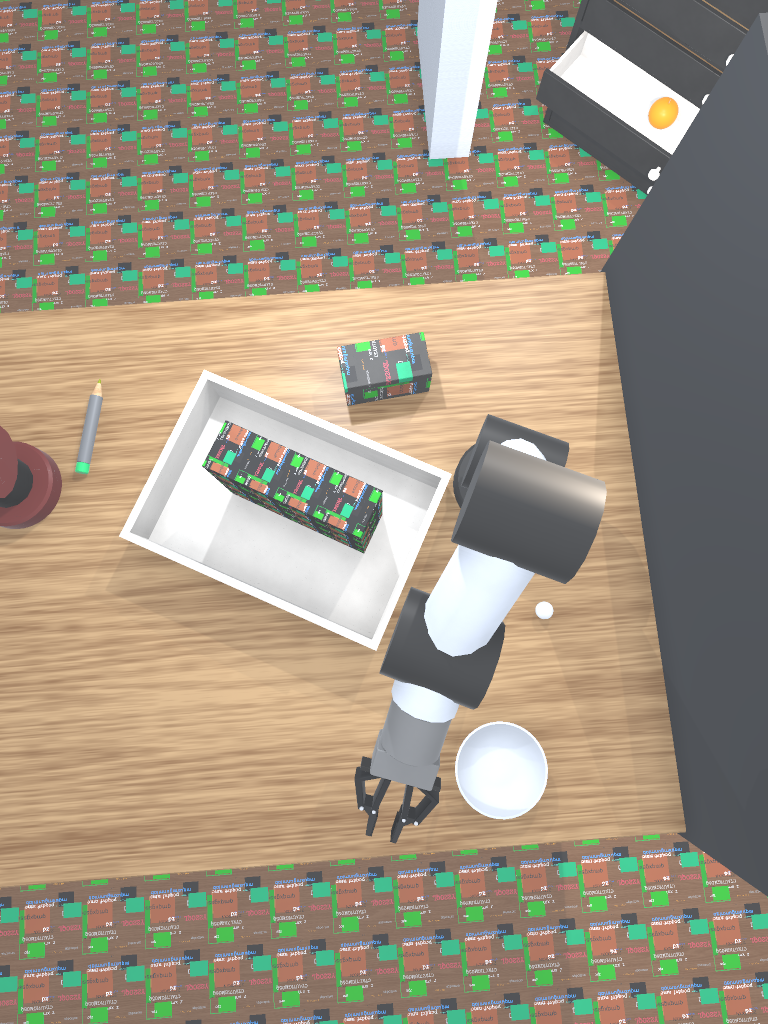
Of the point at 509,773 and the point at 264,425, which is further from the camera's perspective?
the point at 264,425

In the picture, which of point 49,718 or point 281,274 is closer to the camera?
point 49,718

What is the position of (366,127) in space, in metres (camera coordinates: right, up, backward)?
(-0.052, 1.153, -1.950)

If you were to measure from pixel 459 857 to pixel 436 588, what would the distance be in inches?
47.91

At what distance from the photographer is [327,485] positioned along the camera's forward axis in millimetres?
795

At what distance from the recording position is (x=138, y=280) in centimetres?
186.2

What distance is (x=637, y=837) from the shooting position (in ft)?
5.273

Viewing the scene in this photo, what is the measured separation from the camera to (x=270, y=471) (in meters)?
0.797

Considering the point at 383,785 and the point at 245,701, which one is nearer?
the point at 383,785

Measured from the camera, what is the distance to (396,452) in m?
0.901

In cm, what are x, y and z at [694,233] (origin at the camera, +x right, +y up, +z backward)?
(35.9, 32.2, -75.2)

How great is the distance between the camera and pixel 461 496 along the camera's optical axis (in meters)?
0.932

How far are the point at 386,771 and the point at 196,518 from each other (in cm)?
45.4

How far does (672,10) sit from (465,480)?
1.349 metres

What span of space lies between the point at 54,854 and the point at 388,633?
0.539 meters

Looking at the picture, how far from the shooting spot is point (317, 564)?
37.25 inches

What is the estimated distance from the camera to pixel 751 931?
1571 mm
